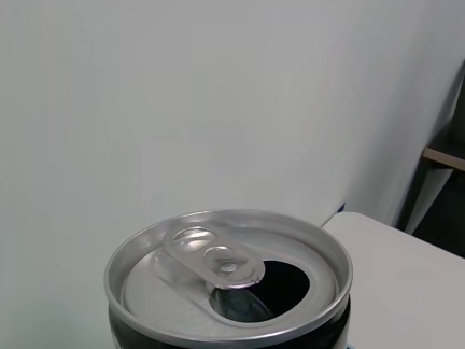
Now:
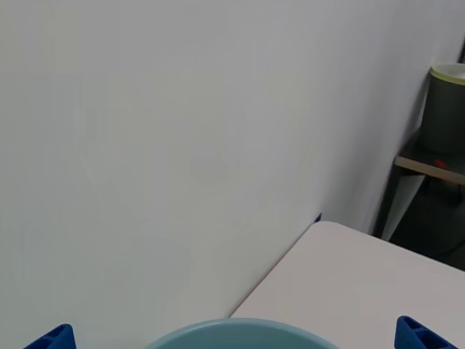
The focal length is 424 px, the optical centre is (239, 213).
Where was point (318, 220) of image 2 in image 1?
[341, 210]
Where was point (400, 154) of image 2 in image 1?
[430, 146]
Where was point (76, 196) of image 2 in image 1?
[83, 171]
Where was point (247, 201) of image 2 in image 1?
[267, 187]
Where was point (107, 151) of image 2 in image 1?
[117, 123]
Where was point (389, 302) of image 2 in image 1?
[412, 299]
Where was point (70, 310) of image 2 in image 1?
[75, 292]
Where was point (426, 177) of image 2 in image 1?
[454, 170]
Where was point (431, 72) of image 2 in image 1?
out of view
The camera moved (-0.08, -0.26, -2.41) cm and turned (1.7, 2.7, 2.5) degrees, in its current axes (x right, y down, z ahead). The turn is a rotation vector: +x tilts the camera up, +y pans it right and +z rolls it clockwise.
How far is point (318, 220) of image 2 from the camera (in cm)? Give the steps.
Same point in image 1: (341, 210)
Lens distortion: small
With the camera's turn undone = (341, 210) rotated by (-1.7, -2.7, -2.5) degrees = (320, 219)
Shift in x = 320 - 318 = 2 px, too small to triangulate
Depth by eye ~ 78.3 cm
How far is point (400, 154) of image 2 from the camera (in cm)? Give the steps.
Same point in image 1: (430, 146)
Lens distortion: small
With the camera's turn undone = (430, 146) rotated by (-1.7, -2.7, -2.5) degrees = (403, 152)
Shift in x = 403 - 400 = 3 px, too small to triangulate
Depth by eye ~ 130.6 cm
